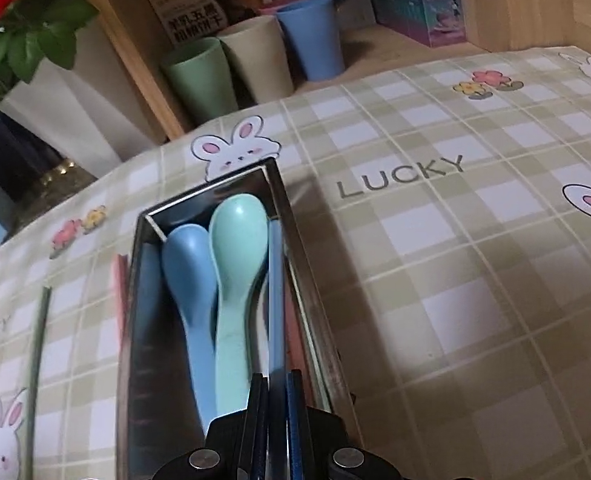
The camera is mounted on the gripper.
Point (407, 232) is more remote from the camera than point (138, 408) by 69mm.
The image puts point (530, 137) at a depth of 240mm.
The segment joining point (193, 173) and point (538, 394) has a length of 308mm.
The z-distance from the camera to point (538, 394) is 123mm.
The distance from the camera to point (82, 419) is 179mm.
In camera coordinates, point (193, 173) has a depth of 328mm.
